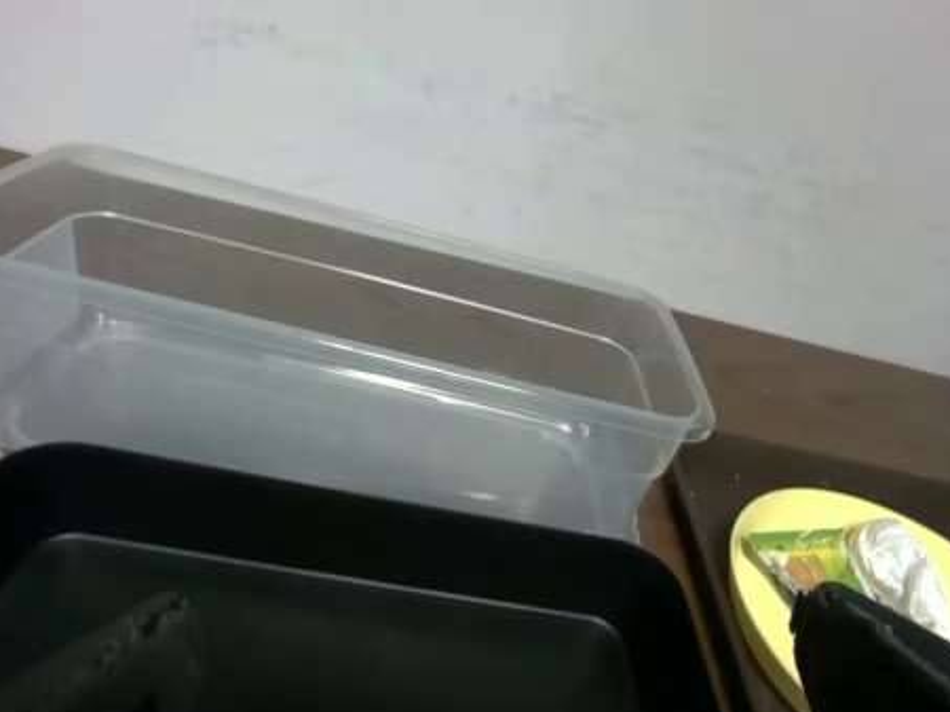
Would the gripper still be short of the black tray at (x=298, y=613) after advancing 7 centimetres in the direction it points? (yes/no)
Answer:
yes
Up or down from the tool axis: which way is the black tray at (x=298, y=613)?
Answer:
It's down in the gripper's frame.
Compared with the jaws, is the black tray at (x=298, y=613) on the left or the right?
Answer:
Easy: left.
